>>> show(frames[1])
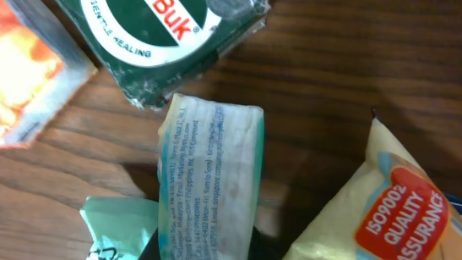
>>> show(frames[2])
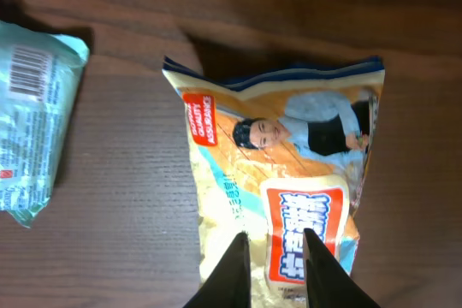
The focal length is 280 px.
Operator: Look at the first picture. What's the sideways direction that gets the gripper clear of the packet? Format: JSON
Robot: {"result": "right"}
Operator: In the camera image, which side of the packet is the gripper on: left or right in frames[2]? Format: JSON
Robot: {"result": "right"}
